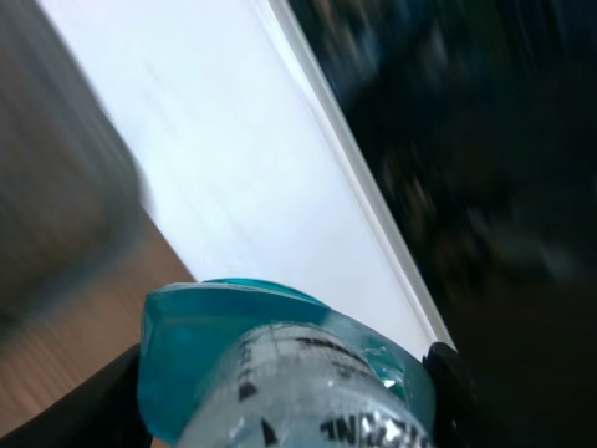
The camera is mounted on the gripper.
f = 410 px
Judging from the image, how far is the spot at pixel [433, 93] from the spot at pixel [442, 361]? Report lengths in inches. Somewhere around 60.6 inches.
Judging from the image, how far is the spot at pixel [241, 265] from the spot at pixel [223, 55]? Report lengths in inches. Somewhere around 13.5 inches.
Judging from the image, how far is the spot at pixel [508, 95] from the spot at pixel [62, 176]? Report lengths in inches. Somewhere around 58.0 inches.
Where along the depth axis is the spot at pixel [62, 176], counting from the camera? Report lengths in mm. Close to 345 millimeters.
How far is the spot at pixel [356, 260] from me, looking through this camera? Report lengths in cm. Estimated at 64.9 centimeters.
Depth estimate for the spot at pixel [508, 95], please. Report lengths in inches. The spot at pixel [508, 95] sits about 55.8 inches away.
